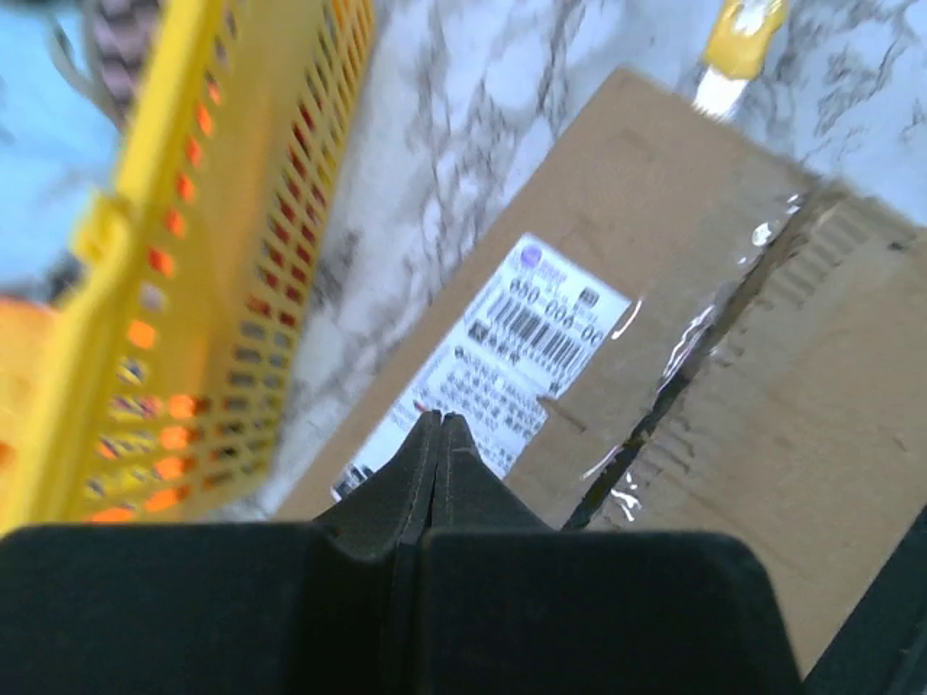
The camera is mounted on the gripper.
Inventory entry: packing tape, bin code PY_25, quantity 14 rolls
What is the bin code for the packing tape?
PY_25
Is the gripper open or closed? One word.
Closed
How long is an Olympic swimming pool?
50 metres
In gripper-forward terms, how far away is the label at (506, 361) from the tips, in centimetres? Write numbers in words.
Six centimetres.
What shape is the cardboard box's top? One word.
Rectangular
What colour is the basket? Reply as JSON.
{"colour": "yellow"}
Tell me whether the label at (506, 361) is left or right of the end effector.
Right.
